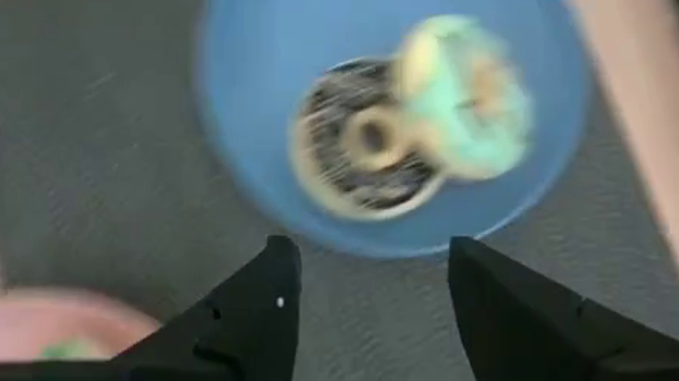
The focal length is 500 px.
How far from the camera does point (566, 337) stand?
0.065 m

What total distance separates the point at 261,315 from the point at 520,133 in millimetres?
204

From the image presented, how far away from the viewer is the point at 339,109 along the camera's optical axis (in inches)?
9.57

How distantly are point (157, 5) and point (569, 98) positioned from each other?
0.230m

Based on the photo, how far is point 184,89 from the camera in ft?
0.879

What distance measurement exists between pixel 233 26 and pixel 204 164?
0.074 m

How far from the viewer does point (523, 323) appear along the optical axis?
0.075 meters

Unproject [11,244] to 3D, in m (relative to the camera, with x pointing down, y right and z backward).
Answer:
(0.028, -0.171, -0.256)

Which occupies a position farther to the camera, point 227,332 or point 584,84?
point 584,84

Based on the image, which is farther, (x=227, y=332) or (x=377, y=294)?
(x=377, y=294)

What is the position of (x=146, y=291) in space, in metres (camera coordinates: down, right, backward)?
(0.053, -0.102, -0.262)

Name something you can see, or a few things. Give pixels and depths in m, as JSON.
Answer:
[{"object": "dark brown iced donut", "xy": [360, 156], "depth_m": 0.242}, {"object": "teal iced donut", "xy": [465, 98], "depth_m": 0.225}]

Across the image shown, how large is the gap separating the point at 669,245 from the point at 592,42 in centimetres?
12.7

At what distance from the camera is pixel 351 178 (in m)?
0.241

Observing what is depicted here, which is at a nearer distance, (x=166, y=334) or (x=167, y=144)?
(x=166, y=334)

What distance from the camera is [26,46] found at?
0.856ft

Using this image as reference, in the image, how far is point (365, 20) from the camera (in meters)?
0.277

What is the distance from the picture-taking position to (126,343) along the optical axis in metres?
0.244
